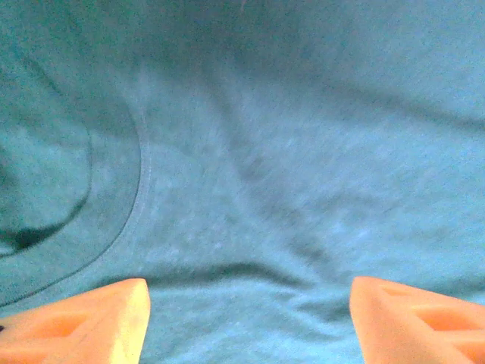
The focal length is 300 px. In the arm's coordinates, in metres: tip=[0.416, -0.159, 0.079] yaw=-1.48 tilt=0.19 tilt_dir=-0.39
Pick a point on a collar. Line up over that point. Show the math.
Collar: at (83, 182)
Spot straight below the gripper: (238, 214)
Error right in the picture ≈ -0.076 m
Error up in the picture ≈ 0.021 m
Picture right, in the arm's axes = (cos(yaw), sin(yaw)) = (cos(-1.48), sin(-1.48)) = (0.091, -0.996)
Picture up, in the arm's axes = (-sin(yaw), cos(yaw)) = (0.996, 0.091)
Move = error right × picture right + error up × picture up = -0.076 × (0.091, -0.996) + 0.021 × (0.996, 0.091) = (0.014, 0.078) m
Goal = tip + move = (0.416, -0.159) + (0.014, 0.078) = (0.430, -0.081) m
Length of the move = √(0.014² + 0.078²) = 0.079 m
Lined up to begin with (within 0.02 m)? 0.079 ≥ 0.02, so no
